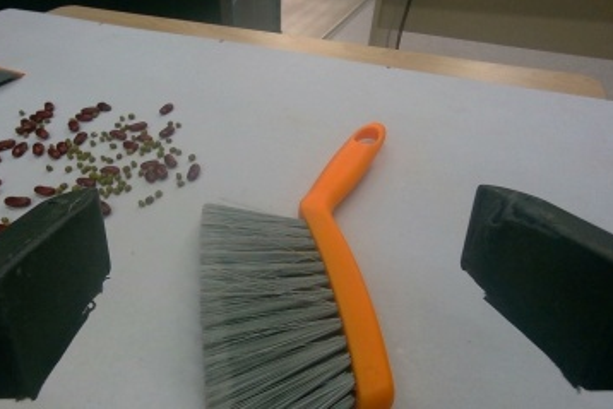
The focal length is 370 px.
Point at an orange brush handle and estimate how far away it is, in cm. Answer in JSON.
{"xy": [343, 173], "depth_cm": 23.9}
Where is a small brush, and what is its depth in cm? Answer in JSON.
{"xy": [295, 353], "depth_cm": 16.0}
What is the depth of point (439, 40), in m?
1.358
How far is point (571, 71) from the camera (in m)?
1.223
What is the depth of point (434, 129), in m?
0.300
